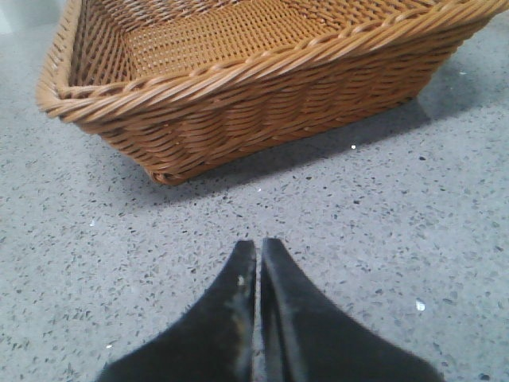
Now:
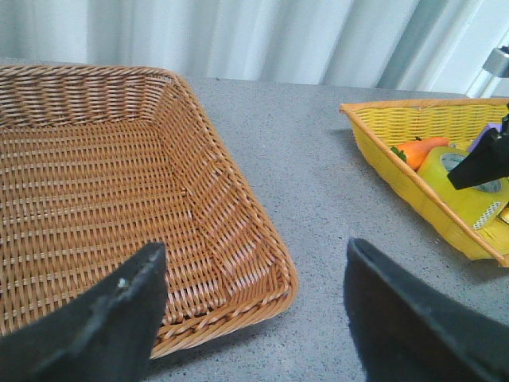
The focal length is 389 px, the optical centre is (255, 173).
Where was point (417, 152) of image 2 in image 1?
out of view
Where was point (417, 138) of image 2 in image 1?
out of view
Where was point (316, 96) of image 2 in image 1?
out of view
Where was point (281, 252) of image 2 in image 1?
out of view
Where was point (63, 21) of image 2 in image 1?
out of view
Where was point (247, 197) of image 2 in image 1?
out of view
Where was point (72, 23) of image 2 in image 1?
out of view
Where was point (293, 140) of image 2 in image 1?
out of view
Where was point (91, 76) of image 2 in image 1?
out of view
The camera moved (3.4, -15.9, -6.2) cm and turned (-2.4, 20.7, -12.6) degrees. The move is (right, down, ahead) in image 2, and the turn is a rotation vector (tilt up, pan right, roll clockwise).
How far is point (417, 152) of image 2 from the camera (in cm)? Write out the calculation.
Match in image 1: out of view, so can't triangulate
Depth by eye ≈ 53.0 cm
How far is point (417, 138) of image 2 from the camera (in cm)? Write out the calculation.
Match in image 1: out of view, so can't triangulate
Depth by eye ≈ 60.5 cm
